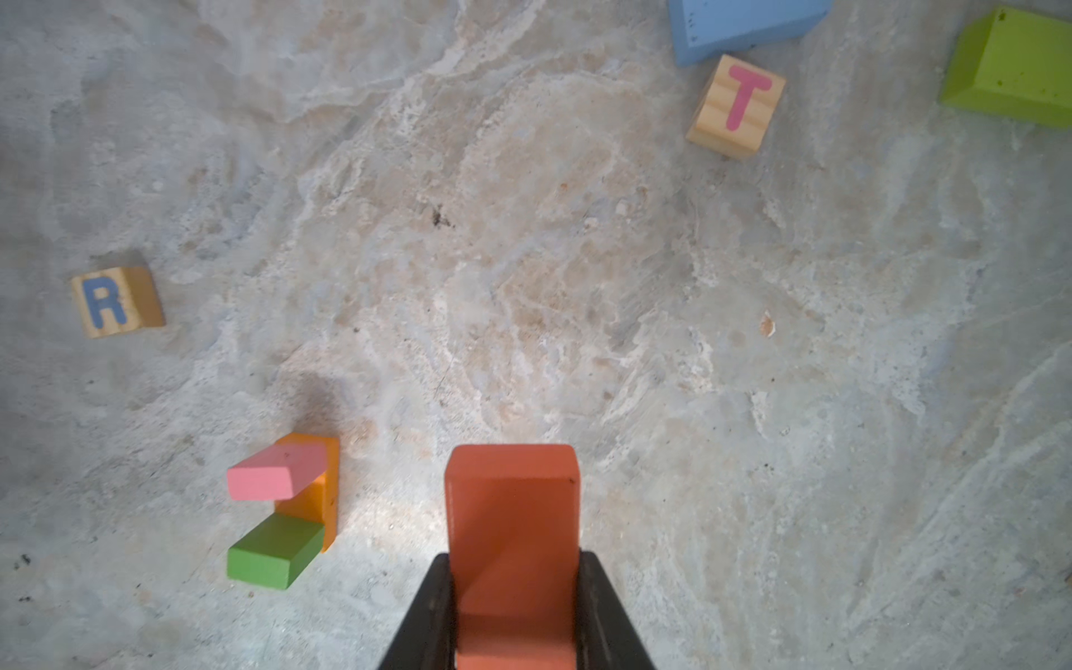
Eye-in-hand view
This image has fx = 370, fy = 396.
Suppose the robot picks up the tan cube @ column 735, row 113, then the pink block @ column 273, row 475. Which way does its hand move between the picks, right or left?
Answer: left
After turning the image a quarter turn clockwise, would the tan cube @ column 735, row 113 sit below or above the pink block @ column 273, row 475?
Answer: below
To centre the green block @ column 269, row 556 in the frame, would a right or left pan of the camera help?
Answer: left
